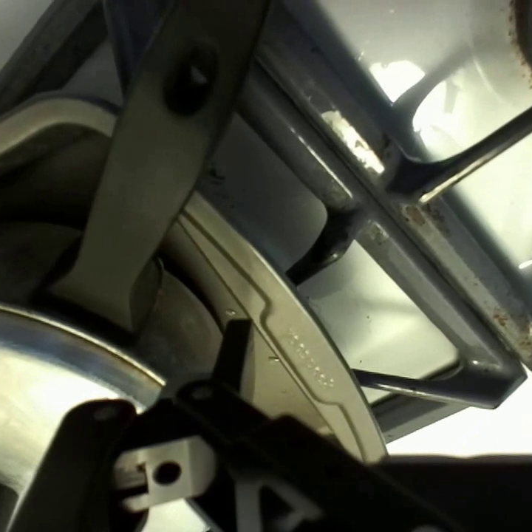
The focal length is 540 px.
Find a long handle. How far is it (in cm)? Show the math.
Pixel: (190, 74)
Endpoints: (115, 132), (204, 167)
Size in pixels = sqrt((204 - 115)^2 + (167 - 132)^2) = 96 px
Real size: about 2.2 cm
Depth = focal length * real size / size in pixels = 540 * 2.2 / 96 = 12.4 cm
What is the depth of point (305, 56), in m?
0.197
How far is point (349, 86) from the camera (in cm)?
21.8
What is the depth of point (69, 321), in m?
0.162
